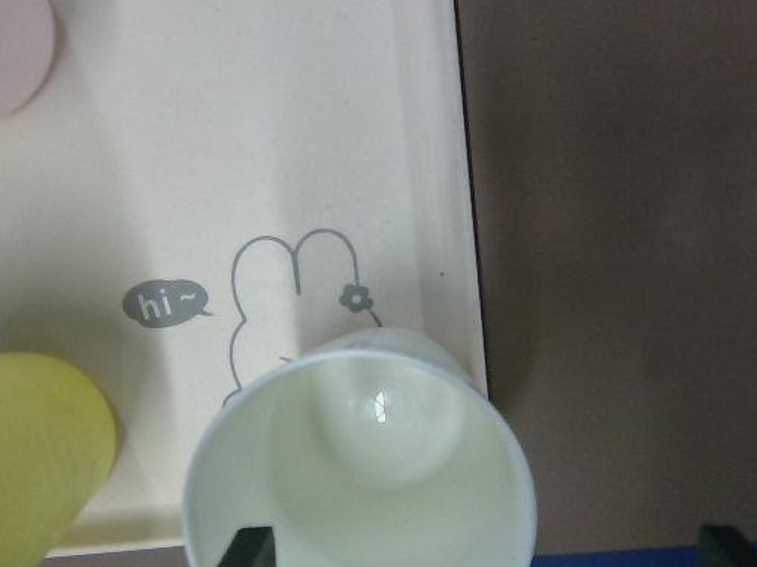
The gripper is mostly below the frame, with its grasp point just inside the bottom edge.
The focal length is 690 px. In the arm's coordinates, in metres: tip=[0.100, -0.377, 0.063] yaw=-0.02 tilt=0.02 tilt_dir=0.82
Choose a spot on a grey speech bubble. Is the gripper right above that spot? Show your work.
Grey speech bubble: pixel (164, 303)
Where the gripper would land: (492, 534)
Gap right in the image ≈ -0.102 m
Gap up in the image ≈ 0.049 m
Image right, in the arm's axes = (cos(yaw), sin(yaw)) = (cos(-0.02), sin(-0.02)) = (1.000, -0.020)
Image up, in the arm's axes = (-sin(yaw), cos(yaw)) = (0.020, 1.000)
Move = gap right × image right + gap up × image up = -0.102 × (1.000, -0.020) + 0.049 × (0.020, 1.000) = (-0.101, 0.051) m
Goal = tip + move = (0.100, -0.377) + (-0.101, 0.051) = (-0.001, -0.326) m
Length of the move = √((-0.101)² + 0.051²) = 0.113 m
Lined up (within 0.02 m)? 0.113 ≥ 0.02, so no
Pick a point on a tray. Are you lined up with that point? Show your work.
Tray: pixel (333, 111)
Where the gripper would land: (492, 534)
Gap right in the image ≈ -0.044 m
Gap up in the image ≈ 0.109 m
Image right, in the arm's axes = (cos(yaw), sin(yaw)) = (cos(-0.02), sin(-0.02)) = (1.000, -0.020)
Image up, in the arm's axes = (-sin(yaw), cos(yaw)) = (0.020, 1.000)
Move = gap right × image right + gap up × image up = -0.044 × (1.000, -0.020) + 0.109 × (0.020, 1.000) = (-0.042, 0.110) m
Goal = tip + move = (0.100, -0.377) + (-0.042, 0.110) = (0.058, -0.267) m
Length of the move = √((-0.042)² + 0.110²) = 0.118 m
Lined up (within 0.02 m)? 0.118 ≥ 0.02, so no
